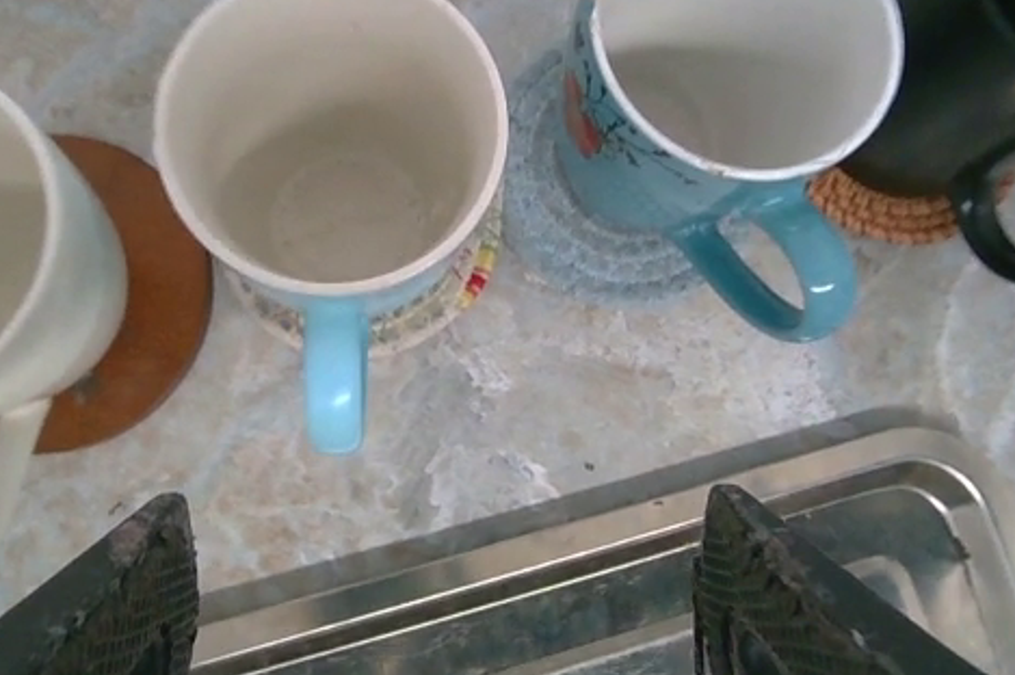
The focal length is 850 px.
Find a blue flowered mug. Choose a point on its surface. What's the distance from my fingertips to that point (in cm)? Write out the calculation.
Where the fingertips would meet: at (446, 536), depth ≈ 9.6 cm
Blue flowered mug: at (730, 46), depth ≈ 26.6 cm
Forward = object depth − fingertip depth = 26.6 − 9.6 = 17.0 cm
Right of the fingertips ≈ 9.2 cm
Down from the fingertips ≈ -9.5 cm
Total distance = √(forward² + right² + down²) = √(17.0² + 9.2² + (-9.5)²) = 21.5 cm
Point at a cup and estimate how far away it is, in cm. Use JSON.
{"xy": [330, 133], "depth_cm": 30.0}
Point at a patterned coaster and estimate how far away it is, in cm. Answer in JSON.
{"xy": [477, 275], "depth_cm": 29.4}
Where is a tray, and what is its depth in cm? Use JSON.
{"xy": [654, 587], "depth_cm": 28.4}
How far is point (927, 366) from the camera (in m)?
0.31
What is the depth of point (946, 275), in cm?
31.9
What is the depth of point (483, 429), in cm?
29.4
